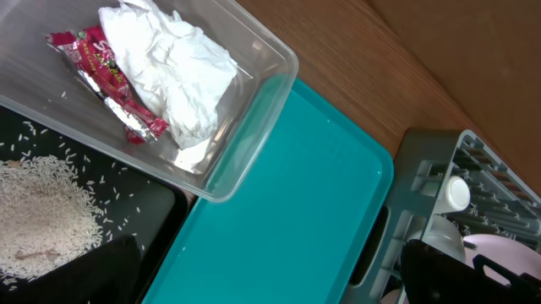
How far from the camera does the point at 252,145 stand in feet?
0.974

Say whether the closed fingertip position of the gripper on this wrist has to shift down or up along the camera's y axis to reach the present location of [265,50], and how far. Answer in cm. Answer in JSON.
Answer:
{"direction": "up", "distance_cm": 15.0}

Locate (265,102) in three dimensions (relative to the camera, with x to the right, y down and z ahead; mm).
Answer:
(-8, -61, 332)

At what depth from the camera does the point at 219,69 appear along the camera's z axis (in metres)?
0.346

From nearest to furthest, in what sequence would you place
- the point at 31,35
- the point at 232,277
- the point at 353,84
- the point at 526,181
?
the point at 31,35 → the point at 232,277 → the point at 353,84 → the point at 526,181

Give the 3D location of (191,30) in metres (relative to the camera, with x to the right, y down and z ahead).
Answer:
(-0.092, -0.140, 0.314)

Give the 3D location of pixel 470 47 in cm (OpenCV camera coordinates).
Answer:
(33.8, -17.9, 46.2)

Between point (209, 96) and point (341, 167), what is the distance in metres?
0.253

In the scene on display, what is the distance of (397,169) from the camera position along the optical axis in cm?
51.3

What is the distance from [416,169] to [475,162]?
149 mm

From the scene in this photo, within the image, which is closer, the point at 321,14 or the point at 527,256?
the point at 321,14

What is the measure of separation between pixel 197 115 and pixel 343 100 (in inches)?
10.16

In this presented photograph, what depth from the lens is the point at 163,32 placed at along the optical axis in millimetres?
300

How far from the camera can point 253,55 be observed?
33.7 centimetres

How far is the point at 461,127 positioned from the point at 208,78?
1.885 ft

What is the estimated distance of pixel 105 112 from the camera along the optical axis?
31.2cm

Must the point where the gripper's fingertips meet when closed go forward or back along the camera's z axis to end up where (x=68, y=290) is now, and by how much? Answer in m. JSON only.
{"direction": "back", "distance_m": 0.032}

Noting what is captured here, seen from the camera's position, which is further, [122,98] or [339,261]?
[339,261]

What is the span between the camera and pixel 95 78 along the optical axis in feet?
0.889

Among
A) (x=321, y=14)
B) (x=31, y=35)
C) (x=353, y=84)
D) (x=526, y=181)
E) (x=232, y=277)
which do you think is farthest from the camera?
(x=526, y=181)

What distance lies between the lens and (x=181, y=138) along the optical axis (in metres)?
0.325

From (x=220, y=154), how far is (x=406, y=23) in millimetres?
402

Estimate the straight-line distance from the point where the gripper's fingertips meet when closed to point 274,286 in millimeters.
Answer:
374

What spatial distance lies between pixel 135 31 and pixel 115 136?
0.389 feet

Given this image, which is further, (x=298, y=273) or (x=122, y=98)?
(x=298, y=273)

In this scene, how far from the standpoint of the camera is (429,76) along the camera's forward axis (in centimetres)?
55.8

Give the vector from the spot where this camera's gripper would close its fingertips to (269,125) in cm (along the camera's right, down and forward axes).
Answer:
(-0.2, -6.3, 19.6)
